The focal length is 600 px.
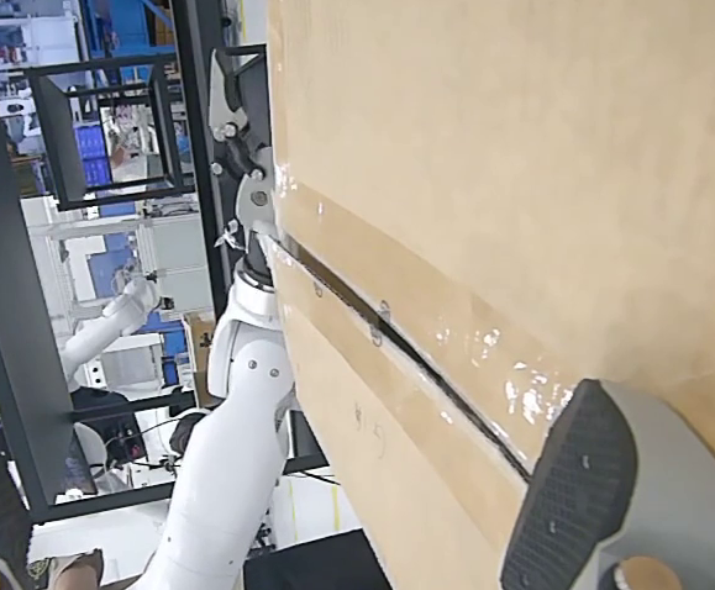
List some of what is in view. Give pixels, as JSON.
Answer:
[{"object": "box", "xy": [653, 82]}]

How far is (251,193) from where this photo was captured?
0.436m

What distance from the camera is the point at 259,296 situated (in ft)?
1.529

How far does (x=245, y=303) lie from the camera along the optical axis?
0.472 m

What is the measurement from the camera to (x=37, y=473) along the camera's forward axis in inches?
29.65

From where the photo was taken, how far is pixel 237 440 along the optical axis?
1.553 feet

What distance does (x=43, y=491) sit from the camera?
0.761m

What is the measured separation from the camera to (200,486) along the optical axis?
1.568 feet

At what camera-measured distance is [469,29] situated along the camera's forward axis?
150 mm
